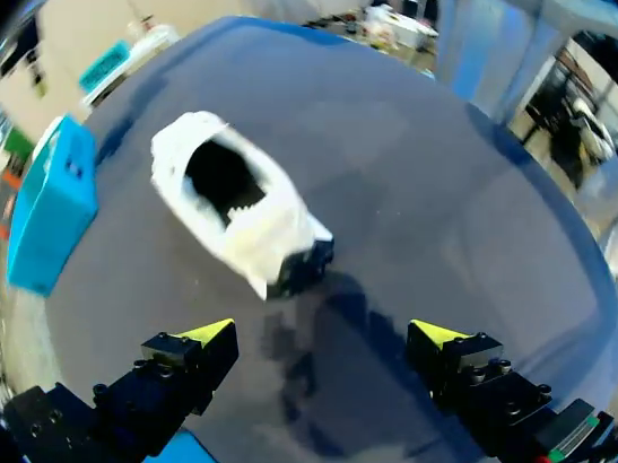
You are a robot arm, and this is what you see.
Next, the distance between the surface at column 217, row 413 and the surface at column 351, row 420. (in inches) 5.8 inches.
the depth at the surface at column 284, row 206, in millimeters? 150 millimeters.
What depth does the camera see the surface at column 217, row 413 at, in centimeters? 19.4 centimeters.
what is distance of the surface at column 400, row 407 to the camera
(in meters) 0.177 meters.
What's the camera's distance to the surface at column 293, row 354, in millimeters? 213 millimeters.
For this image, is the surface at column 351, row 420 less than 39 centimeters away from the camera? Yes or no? Yes.
